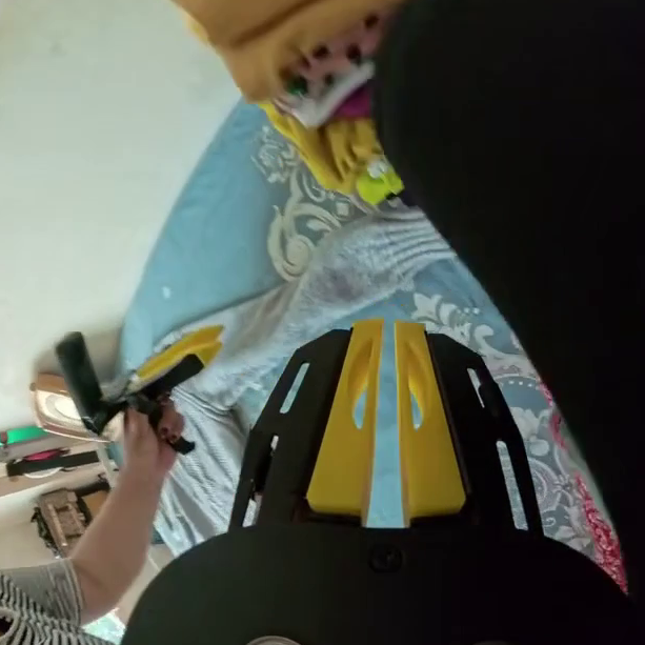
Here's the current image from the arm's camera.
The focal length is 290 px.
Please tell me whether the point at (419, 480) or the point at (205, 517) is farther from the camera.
the point at (205, 517)
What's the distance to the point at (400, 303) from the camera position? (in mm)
346 millimeters
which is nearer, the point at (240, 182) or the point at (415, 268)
the point at (415, 268)
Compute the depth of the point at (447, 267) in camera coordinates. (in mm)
310 millimeters
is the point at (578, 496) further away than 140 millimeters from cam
yes
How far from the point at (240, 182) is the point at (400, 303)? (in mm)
385 millimeters
